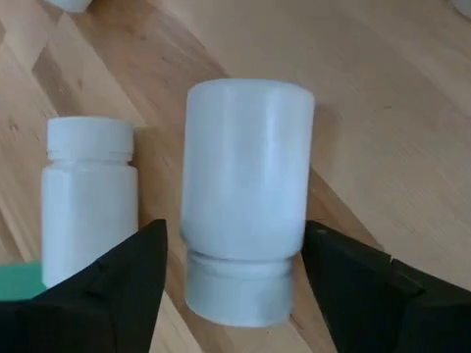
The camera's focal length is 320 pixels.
Input: Relative to the bottle located at (88, 177), is steering to the right a move away from or toward it?
Output: Away from.
Input: Placing a thin print of this photo face down on a lightbox and looking down through the paper, which side would the white cap located at (86, 137) appear on: left or right?
Output: Right.
Input: Which way does the bottle located at (88, 177) travel if it's shoved outward, away from the photo's middle, left or right?
Output: Left.
